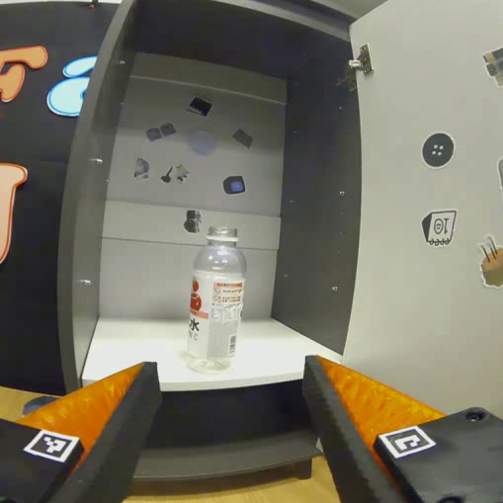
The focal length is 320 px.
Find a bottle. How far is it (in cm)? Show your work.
Pixel: (217, 284)
Endpoints: (191, 297), (242, 302)
Apparent size = √((242 − 191)² + (302 − 297)²) = 51 px
Real size ≈ 6.1 cm
Depth = focal length × real size ÷ apparent size = 320 × 6.1 ÷ 51 = 38.3 cm
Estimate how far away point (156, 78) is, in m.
0.614
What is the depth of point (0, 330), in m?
0.580
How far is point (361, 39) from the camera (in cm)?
40.7
